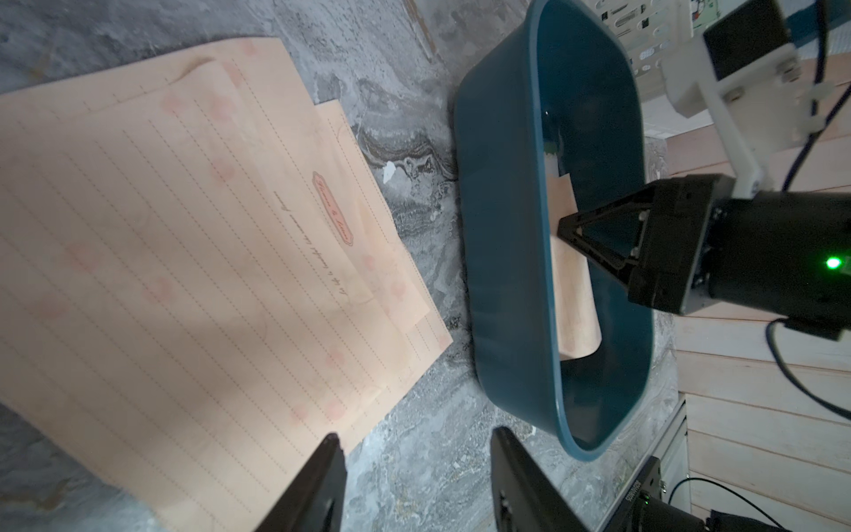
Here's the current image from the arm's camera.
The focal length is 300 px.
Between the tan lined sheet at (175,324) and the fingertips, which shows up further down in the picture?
The fingertips.
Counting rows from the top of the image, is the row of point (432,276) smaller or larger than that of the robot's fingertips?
Smaller.
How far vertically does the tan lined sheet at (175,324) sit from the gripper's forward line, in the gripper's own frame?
Up: 2.5 centimeters.
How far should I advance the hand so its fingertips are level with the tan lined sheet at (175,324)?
2.4 centimeters.
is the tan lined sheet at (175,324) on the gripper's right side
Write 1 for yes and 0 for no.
0
